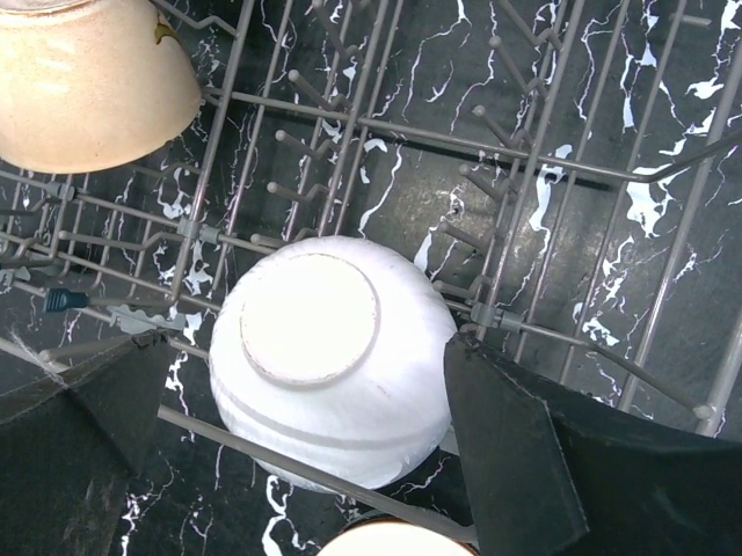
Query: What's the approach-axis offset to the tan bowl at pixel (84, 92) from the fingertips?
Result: About 13.1 cm.
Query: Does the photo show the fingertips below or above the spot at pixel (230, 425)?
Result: The fingertips appear above the spot at pixel (230, 425) in the photo.
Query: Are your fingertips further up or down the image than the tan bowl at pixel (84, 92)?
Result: In the image, the fingertips appear further down.
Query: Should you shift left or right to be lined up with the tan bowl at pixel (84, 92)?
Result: Left for the tan bowl at pixel (84, 92).
